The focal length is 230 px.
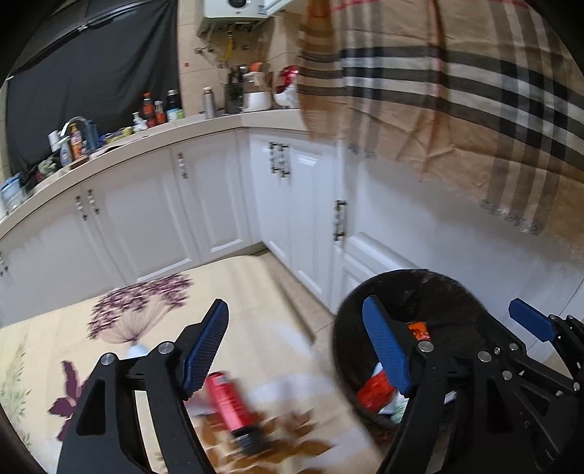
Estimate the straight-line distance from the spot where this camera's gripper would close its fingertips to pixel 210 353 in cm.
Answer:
6.0

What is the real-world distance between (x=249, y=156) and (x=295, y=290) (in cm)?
66.1

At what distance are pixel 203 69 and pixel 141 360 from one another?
1.602 meters

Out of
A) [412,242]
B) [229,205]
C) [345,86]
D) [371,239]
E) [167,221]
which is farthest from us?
[229,205]

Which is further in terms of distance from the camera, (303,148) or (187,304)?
(303,148)

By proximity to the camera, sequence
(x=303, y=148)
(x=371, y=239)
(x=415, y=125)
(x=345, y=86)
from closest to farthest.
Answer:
(x=415, y=125) → (x=345, y=86) → (x=371, y=239) → (x=303, y=148)

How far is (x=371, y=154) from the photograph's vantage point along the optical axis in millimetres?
355

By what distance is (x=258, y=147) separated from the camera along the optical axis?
0.870 m

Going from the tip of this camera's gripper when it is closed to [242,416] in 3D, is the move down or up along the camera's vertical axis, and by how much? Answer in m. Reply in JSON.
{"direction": "down", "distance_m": 0.085}

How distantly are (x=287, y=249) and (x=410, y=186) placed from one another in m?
0.678

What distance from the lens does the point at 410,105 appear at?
24.9 cm

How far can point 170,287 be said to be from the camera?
0.252m

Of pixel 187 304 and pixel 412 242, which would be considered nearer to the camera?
pixel 187 304

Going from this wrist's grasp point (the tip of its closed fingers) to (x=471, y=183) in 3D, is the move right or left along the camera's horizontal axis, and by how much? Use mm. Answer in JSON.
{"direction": "right", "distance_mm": 238}

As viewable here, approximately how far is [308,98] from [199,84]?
1190mm

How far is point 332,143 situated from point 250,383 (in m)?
0.525

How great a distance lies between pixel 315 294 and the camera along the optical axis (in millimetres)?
905

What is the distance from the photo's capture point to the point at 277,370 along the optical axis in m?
0.167

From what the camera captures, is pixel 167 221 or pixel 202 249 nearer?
pixel 167 221

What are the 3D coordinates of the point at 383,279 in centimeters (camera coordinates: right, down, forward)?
(14.8, 5.8, 35.4)

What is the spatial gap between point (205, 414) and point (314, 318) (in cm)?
79.6

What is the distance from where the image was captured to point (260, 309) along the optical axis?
0.732ft

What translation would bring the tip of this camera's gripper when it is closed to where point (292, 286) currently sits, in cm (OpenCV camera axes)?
(-1.3, 16.2, 92.2)

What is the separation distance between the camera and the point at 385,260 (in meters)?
0.500

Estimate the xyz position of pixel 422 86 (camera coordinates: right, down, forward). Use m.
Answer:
(0.177, -0.219, 0.214)

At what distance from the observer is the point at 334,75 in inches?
13.93

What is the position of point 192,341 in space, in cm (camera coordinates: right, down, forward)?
(-4.1, 3.9, 7.7)
